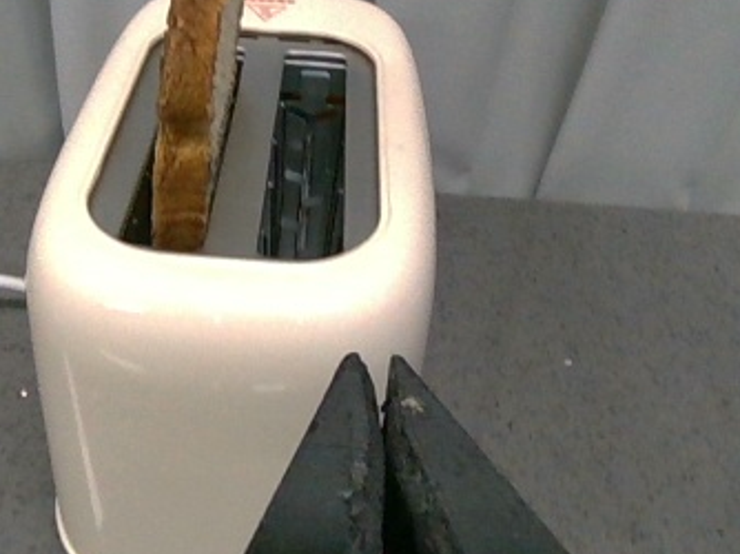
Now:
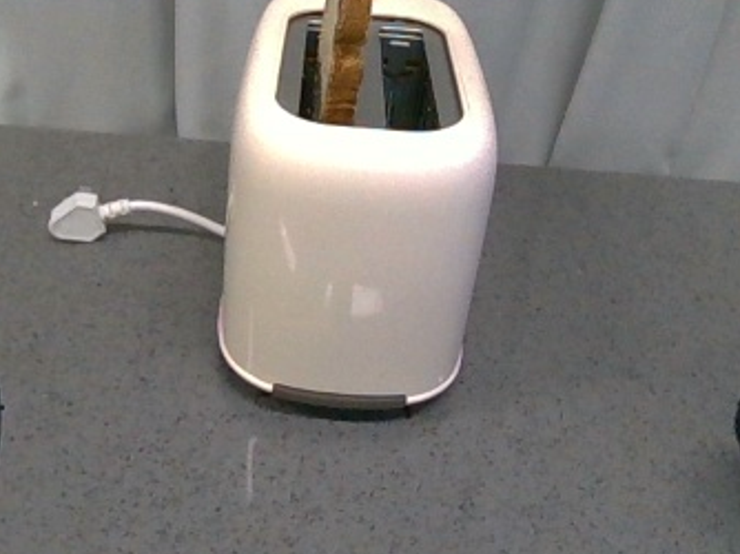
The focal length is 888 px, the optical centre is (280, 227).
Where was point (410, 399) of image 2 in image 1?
out of view
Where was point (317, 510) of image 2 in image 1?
out of view
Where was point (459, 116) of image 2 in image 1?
[374, 222]
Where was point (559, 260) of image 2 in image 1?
[543, 342]
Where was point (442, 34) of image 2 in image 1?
[371, 64]
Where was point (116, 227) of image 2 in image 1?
out of view
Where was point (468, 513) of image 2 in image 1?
out of view
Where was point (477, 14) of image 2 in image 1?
[438, 13]
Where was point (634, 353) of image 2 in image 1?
[640, 496]
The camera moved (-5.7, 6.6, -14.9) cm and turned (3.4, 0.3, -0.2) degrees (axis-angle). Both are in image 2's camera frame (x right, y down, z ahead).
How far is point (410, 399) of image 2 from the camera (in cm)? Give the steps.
Same point in image 1: out of view, so can't triangulate
Depth ~ 47.0 cm
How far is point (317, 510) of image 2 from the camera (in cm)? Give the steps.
Same point in image 1: out of view, so can't triangulate
Depth ~ 42.4 cm
